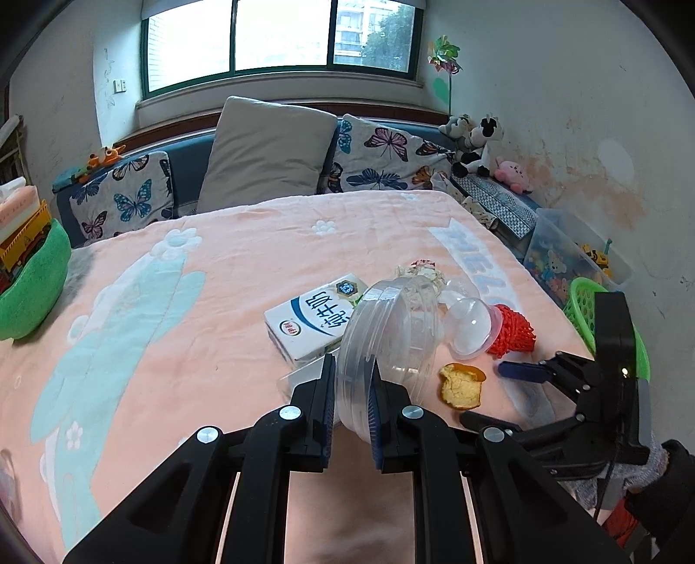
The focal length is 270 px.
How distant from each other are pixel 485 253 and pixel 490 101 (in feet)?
4.179

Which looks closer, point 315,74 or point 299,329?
point 299,329

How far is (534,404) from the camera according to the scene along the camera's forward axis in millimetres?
225

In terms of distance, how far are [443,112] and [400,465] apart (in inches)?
75.57

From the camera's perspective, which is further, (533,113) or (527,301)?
(533,113)

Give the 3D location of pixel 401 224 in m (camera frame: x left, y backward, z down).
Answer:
(-0.096, -0.454, -0.124)

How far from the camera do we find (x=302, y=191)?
3.364 feet

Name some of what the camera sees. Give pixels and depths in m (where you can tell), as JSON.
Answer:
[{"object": "green basket", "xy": [584, 304]}, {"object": "milk carton", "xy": [317, 317], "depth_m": 0.243}, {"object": "blanket", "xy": [217, 269], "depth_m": 0.345}, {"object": "clear plastic container", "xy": [391, 334]}]

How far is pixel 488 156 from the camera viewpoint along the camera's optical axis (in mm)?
1048

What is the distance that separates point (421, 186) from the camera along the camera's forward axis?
3.586 ft

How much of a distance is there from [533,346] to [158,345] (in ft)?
1.489

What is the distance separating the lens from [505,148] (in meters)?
1.070

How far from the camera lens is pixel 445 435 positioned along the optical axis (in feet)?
0.207

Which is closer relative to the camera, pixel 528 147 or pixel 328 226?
pixel 328 226

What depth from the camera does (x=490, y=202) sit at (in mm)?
1060

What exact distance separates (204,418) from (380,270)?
278 mm

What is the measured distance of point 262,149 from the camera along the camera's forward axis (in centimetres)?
91.3

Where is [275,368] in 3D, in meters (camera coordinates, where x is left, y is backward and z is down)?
(0.069, -0.249, 0.071)
